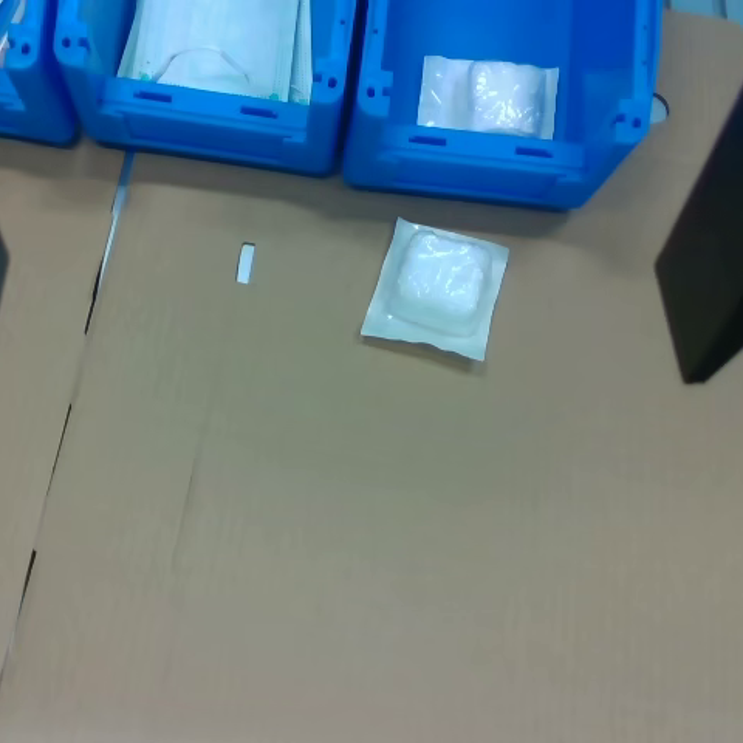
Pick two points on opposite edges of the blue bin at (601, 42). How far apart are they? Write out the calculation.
Actual size ≈ 14.9 cm
Edge pixels: (355, 104), (650, 104)
Size in pixels = 650 − 355 = 295 px
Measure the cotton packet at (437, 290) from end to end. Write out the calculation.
Actual size ≈ 6.8 cm
Edge pixels: (381, 277), (494, 304)
Size in pixels = √((494 − 381)² + (304 − 277)²) = 116 px
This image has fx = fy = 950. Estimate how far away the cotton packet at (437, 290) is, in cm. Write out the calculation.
Depth = focal length × actual size / size in pixels = 950 × 6.8 / 116 = 55.7 cm
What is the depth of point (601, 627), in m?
0.51
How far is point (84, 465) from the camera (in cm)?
52.1
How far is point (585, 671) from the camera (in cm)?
49.7
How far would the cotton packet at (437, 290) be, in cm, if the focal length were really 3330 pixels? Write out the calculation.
Depth = focal length × actual size / size in pixels = 3330 × 6.8 / 116 = 195.2 cm
